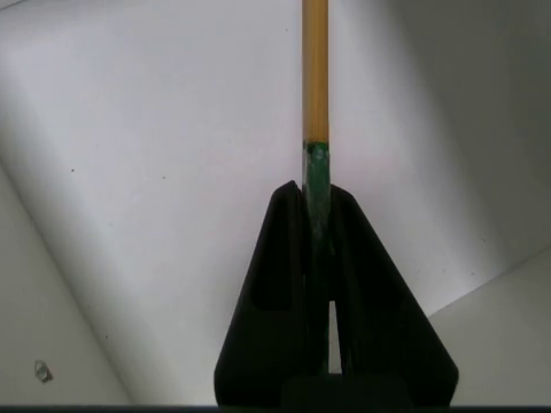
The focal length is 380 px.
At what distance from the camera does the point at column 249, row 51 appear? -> It's about 213mm away.
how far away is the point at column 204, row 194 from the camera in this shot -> Its depth is about 219mm.
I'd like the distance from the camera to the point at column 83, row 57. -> 213mm or so.
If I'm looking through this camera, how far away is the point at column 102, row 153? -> Looks like 217mm.
